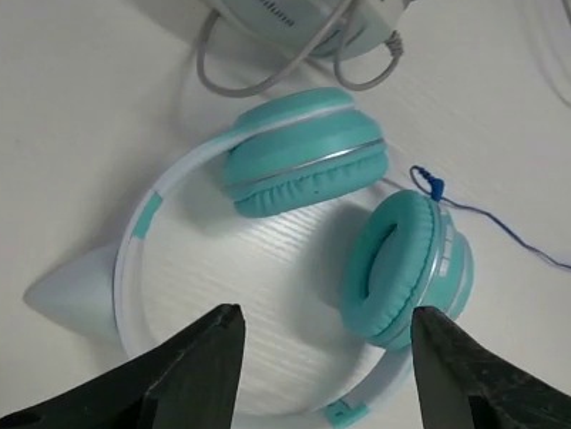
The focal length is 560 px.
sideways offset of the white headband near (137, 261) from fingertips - left 9.6 cm
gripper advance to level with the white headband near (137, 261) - 8.6 cm
